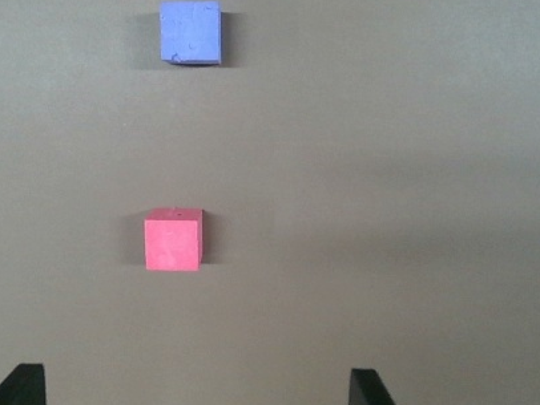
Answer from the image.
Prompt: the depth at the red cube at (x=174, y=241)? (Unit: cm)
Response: 57.9 cm

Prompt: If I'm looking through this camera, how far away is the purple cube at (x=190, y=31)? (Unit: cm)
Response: 53.5 cm

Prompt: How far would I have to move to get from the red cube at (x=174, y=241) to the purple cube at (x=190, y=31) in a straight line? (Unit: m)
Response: 0.227 m

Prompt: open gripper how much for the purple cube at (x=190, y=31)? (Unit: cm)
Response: 6.4 cm

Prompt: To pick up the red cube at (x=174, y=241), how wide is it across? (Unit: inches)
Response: 2.6 in

